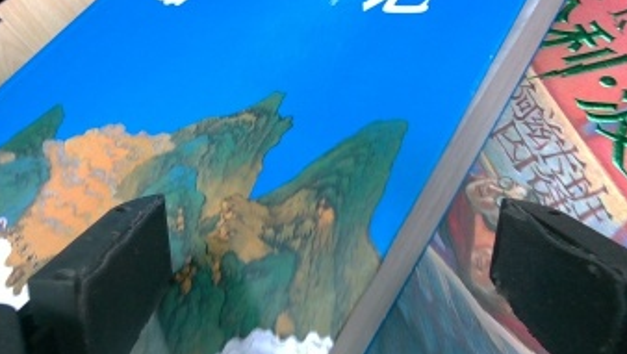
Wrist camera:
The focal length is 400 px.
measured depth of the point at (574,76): 0.142 metres
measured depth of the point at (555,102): 0.138 metres
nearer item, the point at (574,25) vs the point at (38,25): the point at (574,25)
